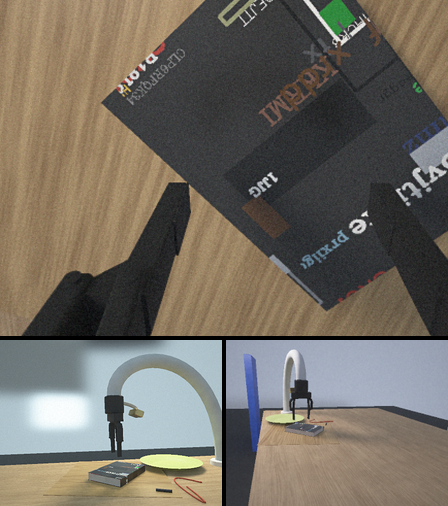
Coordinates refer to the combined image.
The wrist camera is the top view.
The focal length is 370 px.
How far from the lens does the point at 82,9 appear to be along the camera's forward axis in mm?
201

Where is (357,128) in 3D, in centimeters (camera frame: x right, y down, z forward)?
(7.1, -2.1, 19.0)

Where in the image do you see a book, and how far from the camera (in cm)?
(300, 120), 19.1 cm

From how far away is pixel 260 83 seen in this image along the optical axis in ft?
0.606

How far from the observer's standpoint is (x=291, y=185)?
208 mm

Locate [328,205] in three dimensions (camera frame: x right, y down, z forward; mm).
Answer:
(60, 22, 212)

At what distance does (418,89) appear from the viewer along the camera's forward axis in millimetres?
179

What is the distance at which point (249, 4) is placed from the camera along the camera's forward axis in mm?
169

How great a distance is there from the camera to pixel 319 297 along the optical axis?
0.789ft

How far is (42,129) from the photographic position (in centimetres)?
23.3

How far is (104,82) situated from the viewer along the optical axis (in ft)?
0.712
